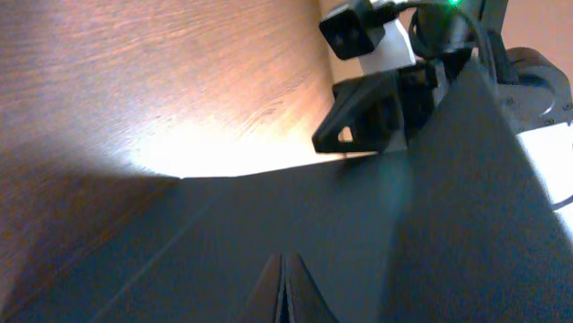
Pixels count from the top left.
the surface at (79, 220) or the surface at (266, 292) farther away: the surface at (79, 220)
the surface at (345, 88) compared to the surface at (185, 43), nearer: the surface at (345, 88)
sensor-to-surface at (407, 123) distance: 245 mm
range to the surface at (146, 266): 224 mm
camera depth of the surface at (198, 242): 232 mm
